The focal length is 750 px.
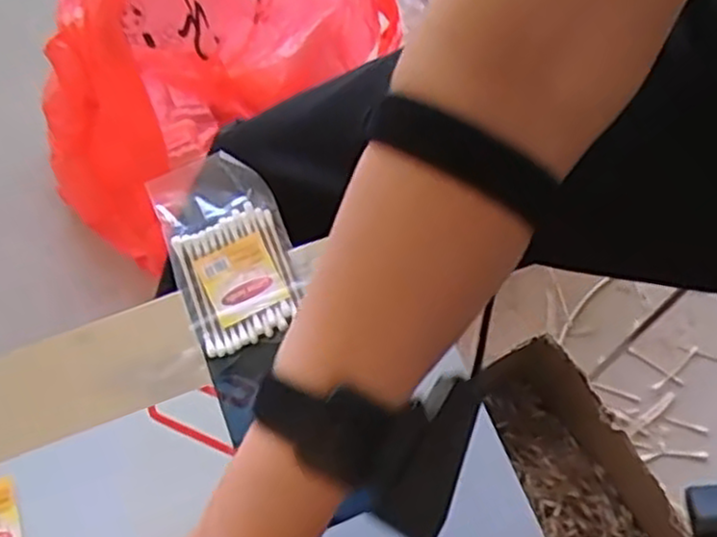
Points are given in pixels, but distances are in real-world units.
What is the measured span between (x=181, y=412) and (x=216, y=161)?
14.2 centimetres

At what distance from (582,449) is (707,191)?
1.401ft

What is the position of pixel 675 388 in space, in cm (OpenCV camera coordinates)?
(34.6, 13.1, 81.9)

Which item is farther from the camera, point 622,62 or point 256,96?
point 256,96

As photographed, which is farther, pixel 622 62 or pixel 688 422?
pixel 688 422

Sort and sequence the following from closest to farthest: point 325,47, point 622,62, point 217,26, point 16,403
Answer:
point 622,62 → point 16,403 → point 325,47 → point 217,26

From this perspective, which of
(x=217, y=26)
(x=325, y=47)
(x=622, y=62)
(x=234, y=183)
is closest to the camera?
(x=622, y=62)

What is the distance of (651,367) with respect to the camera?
0.83 m

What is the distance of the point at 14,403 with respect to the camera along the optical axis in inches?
15.03

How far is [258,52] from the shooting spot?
0.79 metres

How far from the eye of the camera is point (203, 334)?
394mm

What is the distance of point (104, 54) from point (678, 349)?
0.69 meters

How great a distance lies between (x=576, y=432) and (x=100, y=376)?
526 millimetres

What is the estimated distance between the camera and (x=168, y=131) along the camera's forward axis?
966 millimetres

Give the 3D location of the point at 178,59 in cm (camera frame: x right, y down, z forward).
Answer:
(-22.8, -26.4, 94.3)

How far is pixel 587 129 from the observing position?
280 mm

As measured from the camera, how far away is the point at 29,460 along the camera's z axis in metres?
0.38

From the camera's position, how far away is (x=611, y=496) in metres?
0.73

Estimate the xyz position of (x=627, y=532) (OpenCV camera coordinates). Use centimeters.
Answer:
(25.7, 25.3, 71.4)

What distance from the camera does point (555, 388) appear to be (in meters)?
0.76

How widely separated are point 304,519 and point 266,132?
22.8cm

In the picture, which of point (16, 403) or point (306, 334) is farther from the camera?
point (16, 403)

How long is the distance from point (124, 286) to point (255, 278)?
61.7 centimetres
